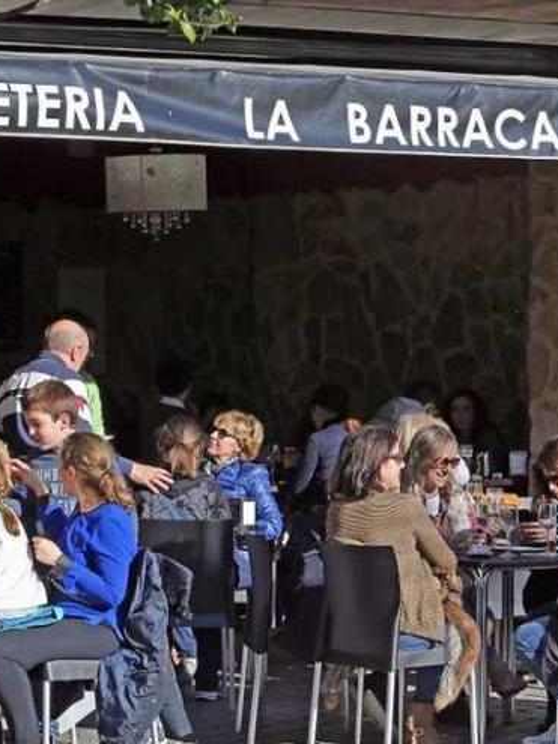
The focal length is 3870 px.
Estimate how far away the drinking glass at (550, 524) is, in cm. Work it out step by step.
Opposite edges: (554, 498), (550, 548)
Physical size ≈ 21.2 cm
Size in pixels = √((554 − 550)² + (548 − 498)²) = 50 px
Distance = focal length × physical size ÷ size in pixels = 3870 × 21.2 ÷ 50 = 1640.9 cm
